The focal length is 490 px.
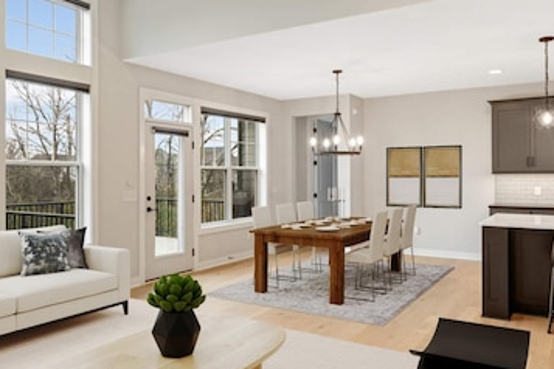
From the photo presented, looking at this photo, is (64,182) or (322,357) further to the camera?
(64,182)

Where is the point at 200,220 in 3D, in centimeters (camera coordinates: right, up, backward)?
(-107, -51, -680)

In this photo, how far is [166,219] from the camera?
632cm

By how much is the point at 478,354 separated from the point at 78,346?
278 cm

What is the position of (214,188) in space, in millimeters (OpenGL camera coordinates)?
(-928, -53, -7197)

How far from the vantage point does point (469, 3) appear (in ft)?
12.9

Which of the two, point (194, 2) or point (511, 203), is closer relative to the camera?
point (194, 2)

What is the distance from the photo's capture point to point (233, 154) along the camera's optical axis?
7612 mm

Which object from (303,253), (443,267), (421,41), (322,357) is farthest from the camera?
(303,253)

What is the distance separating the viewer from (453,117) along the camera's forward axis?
768 centimetres

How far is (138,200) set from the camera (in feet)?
19.0

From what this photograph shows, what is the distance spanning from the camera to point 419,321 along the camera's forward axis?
14.3ft

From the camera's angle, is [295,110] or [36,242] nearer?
[36,242]

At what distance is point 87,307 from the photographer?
4040 mm

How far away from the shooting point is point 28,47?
15.6 ft

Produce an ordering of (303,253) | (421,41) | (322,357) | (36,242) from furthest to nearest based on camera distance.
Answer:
(303,253) > (421,41) > (36,242) > (322,357)

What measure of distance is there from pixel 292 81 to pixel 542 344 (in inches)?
175

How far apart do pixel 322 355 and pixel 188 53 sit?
11.5 ft

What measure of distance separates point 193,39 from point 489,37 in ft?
9.75

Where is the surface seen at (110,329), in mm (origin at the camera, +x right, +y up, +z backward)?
(-1384, -1204, -4018)

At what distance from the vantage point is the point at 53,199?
499cm

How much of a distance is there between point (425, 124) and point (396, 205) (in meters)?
1.40

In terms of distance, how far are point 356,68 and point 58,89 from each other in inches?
139
